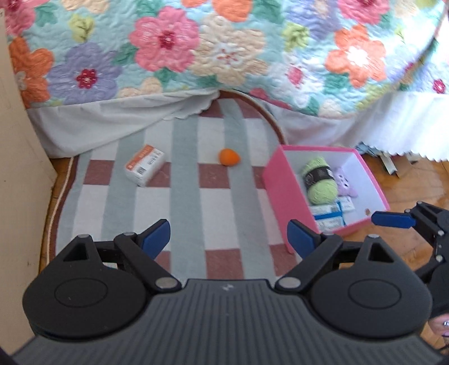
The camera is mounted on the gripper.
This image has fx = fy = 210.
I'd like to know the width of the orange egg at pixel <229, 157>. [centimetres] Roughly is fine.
5 cm.
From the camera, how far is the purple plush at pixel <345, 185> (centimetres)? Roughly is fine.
52 cm.
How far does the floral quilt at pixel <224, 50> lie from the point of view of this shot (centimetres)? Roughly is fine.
35 cm.
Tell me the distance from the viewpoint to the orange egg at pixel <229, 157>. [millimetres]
478 mm.
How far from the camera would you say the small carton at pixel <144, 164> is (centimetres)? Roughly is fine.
41 cm.
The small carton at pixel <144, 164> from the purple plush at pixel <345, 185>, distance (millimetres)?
511 mm.
